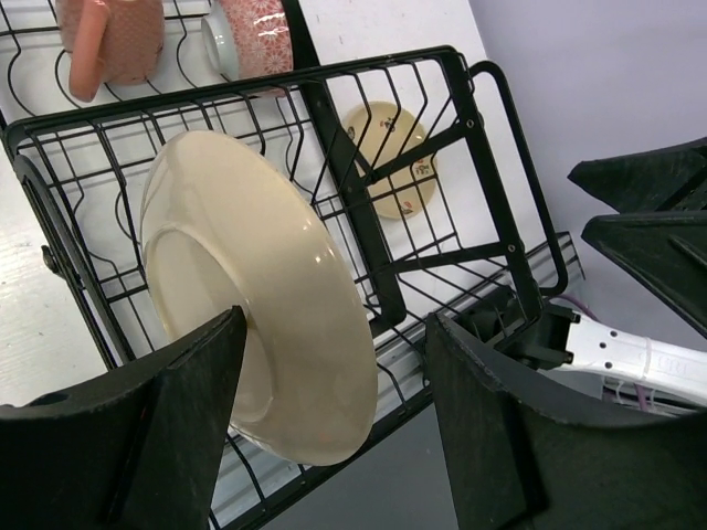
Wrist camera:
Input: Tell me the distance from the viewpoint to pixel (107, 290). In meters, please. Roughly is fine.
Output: The depth is 0.39 m.
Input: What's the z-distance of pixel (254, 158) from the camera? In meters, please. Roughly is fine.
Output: Looks like 0.13 m.
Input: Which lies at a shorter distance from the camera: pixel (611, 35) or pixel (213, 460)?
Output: Pixel (213, 460) is closer to the camera.
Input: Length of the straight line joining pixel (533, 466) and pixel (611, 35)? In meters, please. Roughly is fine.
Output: About 0.72 m.
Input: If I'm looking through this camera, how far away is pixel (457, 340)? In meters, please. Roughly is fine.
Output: It's roughly 0.11 m from the lens.
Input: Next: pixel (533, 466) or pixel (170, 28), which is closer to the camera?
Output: Pixel (533, 466) is in front.
